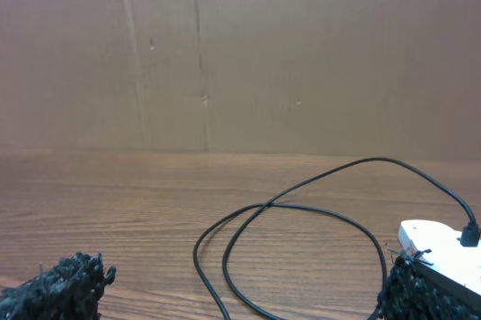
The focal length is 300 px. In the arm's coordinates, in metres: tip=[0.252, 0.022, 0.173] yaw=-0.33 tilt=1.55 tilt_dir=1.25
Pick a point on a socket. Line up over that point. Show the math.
Socket: pixel (447, 247)
Where the gripper would land: below the image
Error right in the image ≈ 0.192 m
Error up in the image ≈ 0.155 m
Image right, in the arm's axes = (cos(yaw), sin(yaw)) = (cos(-0.33), sin(-0.33)) = (0.946, -0.324)
Image up, in the arm's axes = (-sin(yaw), cos(yaw)) = (0.324, 0.946)
Move = error right × image right + error up × image up = 0.192 × (0.946, -0.324) + 0.155 × (0.324, 0.946) = (0.232, 0.084) m
New position = tip + move = (0.252, 0.022) + (0.232, 0.084) = (0.484, 0.106) m
Length of the move = √(0.232² + 0.084²) = 0.247 m
Lined up before the move (within 0.02 m)? 0.247 ≥ 0.02, so no
